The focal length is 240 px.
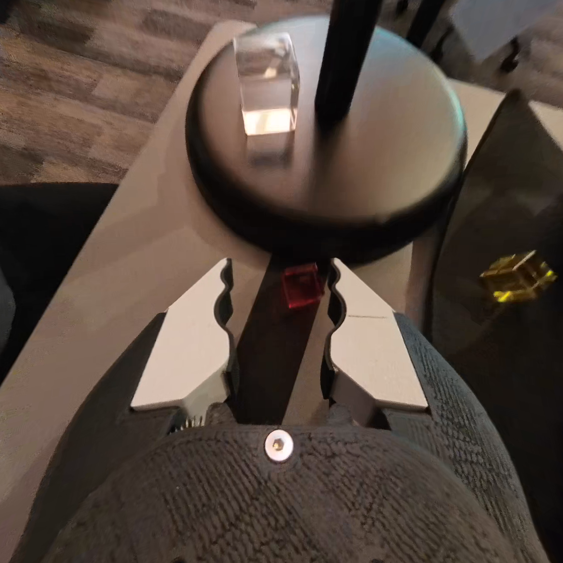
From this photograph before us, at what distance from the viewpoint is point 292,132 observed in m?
0.183

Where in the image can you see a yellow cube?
(514,281)

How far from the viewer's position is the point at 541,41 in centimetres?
132.3

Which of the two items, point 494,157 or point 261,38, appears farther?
point 494,157

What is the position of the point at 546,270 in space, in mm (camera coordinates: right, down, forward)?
(181, -7, 161)

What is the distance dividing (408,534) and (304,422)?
135 millimetres

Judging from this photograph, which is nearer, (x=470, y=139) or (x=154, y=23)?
(x=470, y=139)

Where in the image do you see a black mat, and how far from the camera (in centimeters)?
(503, 213), 19.3 centimeters

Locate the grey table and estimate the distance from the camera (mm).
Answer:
(121, 243), 190 mm

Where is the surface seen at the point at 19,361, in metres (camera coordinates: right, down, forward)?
(-0.182, 0.056, 0.164)

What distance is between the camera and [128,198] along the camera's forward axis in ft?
0.655

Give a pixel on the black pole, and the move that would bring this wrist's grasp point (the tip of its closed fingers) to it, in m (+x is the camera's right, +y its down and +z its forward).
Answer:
[341,61], offset (0.039, -0.128, -0.002)

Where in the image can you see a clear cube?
(268,91)

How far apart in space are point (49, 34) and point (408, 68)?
6.195 ft

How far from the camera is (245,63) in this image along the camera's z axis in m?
0.149

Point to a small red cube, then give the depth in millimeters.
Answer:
(301, 284), 171 millimeters

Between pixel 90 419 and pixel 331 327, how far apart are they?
14.8cm

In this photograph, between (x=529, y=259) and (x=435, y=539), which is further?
(x=529, y=259)

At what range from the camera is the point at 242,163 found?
0.576 ft

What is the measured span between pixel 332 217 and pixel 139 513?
0.540ft

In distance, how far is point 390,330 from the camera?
84mm

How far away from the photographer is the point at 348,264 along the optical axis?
191 millimetres

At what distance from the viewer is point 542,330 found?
0.577 ft
